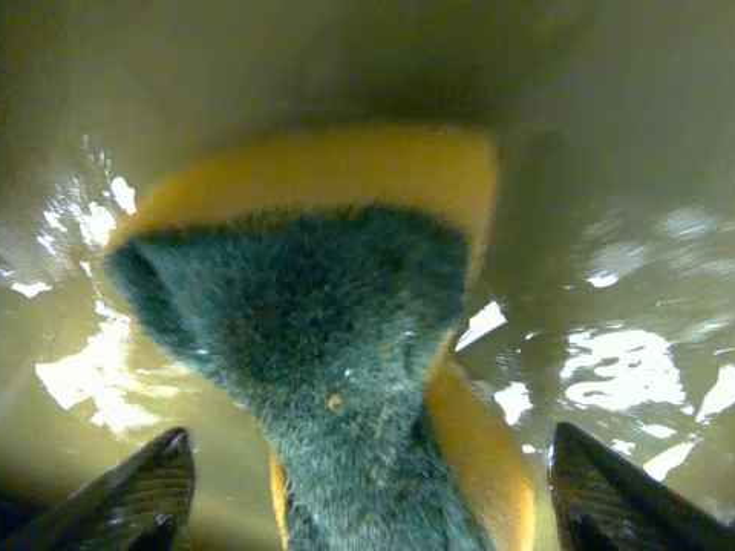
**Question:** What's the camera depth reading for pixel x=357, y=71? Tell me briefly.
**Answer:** Close to 7.0 cm.

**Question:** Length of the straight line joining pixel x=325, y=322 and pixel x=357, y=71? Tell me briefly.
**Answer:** Close to 3.6 cm.

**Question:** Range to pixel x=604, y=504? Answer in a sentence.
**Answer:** I'd say 7.3 cm.

